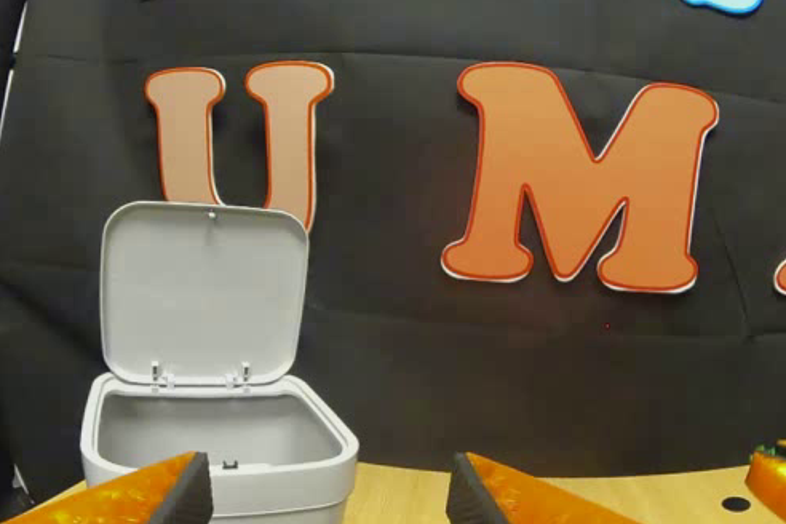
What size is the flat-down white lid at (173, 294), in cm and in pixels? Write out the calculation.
True span ≈ 21.2 cm
Edges: (100, 290), (303, 302)
Span in pixels = √((303 − 100)² + (302 − 290)²) = 203 px
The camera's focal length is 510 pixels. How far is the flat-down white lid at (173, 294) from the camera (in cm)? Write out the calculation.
Depth = focal length × true span ÷ span in pixels = 510 × 21.2 ÷ 203 = 53.3 cm
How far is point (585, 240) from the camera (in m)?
0.64
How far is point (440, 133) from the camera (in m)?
0.68
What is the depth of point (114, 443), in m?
0.44
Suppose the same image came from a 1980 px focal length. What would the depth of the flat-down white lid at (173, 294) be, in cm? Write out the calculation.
Depth = focal length × true span ÷ span in pixels = 1980 × 21.2 ÷ 203 = 206.8 cm
